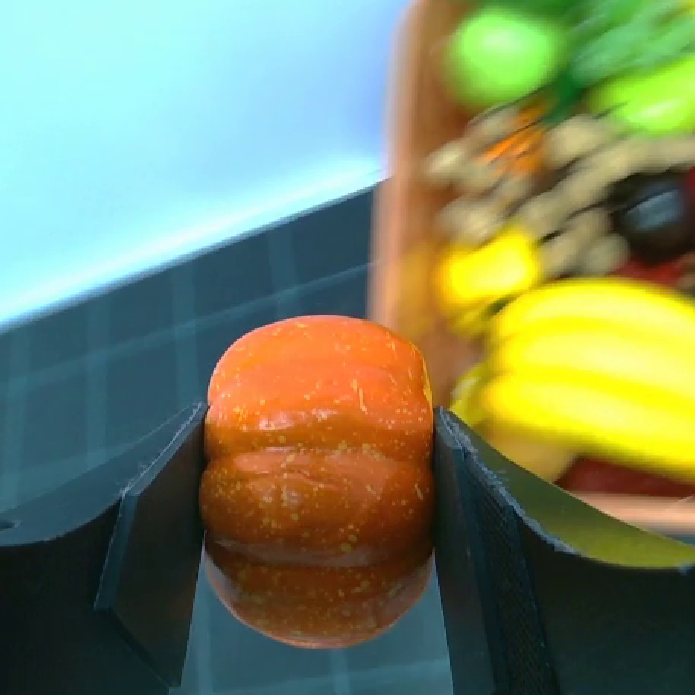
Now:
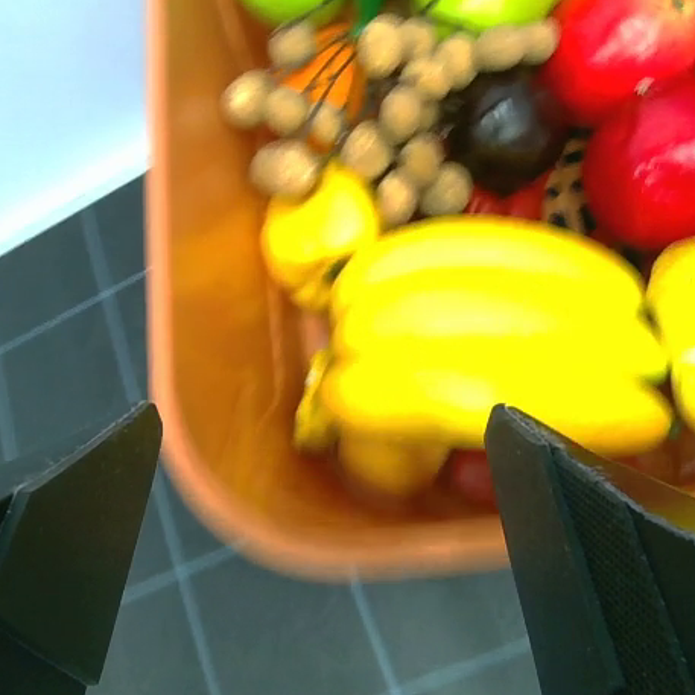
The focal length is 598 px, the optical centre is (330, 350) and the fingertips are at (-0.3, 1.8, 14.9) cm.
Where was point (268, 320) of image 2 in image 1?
[432, 335]
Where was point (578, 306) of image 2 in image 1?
out of view
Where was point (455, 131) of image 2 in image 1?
[619, 210]
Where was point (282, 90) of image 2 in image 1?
[478, 160]
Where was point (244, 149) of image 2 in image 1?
[433, 203]
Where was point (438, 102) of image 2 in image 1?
[612, 184]
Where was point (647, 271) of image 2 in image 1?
out of view
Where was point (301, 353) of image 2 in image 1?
[452, 366]
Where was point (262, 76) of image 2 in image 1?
[463, 147]
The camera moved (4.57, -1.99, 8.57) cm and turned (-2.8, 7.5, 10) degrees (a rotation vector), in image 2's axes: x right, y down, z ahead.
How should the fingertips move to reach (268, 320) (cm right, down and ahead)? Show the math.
Same point in image 1: (432, 335)
Lens distortion: small
Corrected for the turn = (432, 335) rotated by (2.8, -7.5, -10) degrees = (347, 296)
Disparity in x = 347 - 268 = 79 px
Pixels from centre = 347 - 330 = 17 px
Depth = (focal length * move right - pixels from centre * move ahead) / disparity = (598 * 4.57 - 17 * 8.57) / 79 = (2732.86 - 145.69) / 79 = 2587.17 / 79 = 32.7 cm
Right of the camera = (x - centre x) * depth / focal length = (268 - 330) * 32.7 / 598 = -3.4 cm
Down from the camera = (y - centre y) * depth / focal length = (320 - 350) * 32.7 / 598 = -1.6 cm
Offset = (right, down, depth) - fingertips = (-3.4, -1.6, 32.7) - (-0.3, 1.8, 14.9) = (-3.1, -3.4, 17.8) cm
Is that point where the fingertips would close? no
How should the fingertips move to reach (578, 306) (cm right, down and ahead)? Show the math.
Same point in image 1: out of view, so can't triangulate
Estimated depth: about 25.3 cm
Right of the camera = (x - centre x) * depth / focal length = (578 - 330) * 25.3 / 598 = 10.5 cm
Down from the camera = (y - centre y) * depth / focal length = (306 - 350) * 25.3 / 598 = -1.9 cm
Offset = (right, down, depth) - fingertips = (10.5, -1.9, 25.3) - (-0.3, 1.8, 14.9) = (10.8, -3.7, 10.4) cm
Is that point where the fingertips would close? no
